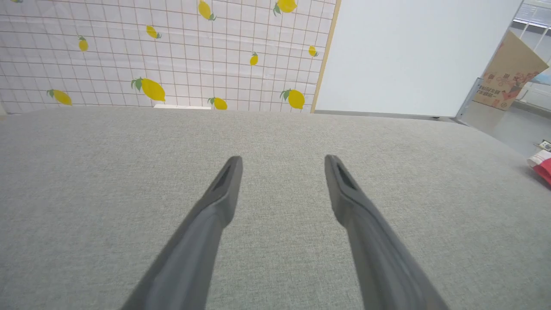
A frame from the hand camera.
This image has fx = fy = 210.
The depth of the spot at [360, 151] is 342 millimetres.
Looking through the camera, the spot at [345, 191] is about 97 millimetres away.
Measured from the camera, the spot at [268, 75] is 893 millimetres away.
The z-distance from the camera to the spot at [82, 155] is 260 millimetres.
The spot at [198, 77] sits 849 millimetres from the camera.
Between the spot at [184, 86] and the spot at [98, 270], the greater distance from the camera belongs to the spot at [184, 86].
